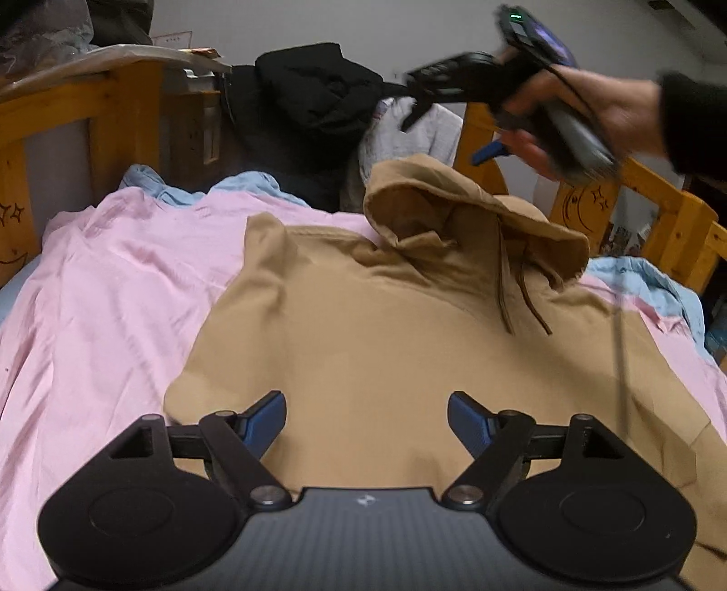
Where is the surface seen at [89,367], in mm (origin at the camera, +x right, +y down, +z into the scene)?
(-185, 34, 166)

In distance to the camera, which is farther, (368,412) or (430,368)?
(430,368)

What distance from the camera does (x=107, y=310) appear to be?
201 mm

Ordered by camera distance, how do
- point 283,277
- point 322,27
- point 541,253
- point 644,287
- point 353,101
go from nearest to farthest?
point 283,277 → point 541,253 → point 644,287 → point 353,101 → point 322,27

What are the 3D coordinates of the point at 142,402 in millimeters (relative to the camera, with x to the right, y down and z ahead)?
(-135, 52, 164)

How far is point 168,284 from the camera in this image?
9.64 inches

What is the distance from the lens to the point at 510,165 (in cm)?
190.0

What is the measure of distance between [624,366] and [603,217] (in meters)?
0.31

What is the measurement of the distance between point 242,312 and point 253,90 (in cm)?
67.0

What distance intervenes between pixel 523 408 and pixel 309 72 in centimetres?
72.9

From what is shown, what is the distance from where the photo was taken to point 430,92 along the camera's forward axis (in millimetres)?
242

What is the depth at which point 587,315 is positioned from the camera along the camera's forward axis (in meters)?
0.37

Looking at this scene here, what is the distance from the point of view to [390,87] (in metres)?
0.70

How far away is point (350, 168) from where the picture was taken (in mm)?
787

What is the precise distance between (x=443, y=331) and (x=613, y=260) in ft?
1.54

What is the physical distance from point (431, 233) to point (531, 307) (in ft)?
0.48

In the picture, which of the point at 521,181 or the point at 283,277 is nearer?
the point at 283,277

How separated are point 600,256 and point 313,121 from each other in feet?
2.02

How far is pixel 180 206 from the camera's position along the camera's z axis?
40.7cm

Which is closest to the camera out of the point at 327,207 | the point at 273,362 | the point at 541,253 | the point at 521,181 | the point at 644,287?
the point at 273,362

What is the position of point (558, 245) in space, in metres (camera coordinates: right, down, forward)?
(0.247, -0.091, 0.384)

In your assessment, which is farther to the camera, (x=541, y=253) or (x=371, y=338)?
(x=541, y=253)

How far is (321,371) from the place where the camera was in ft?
0.76
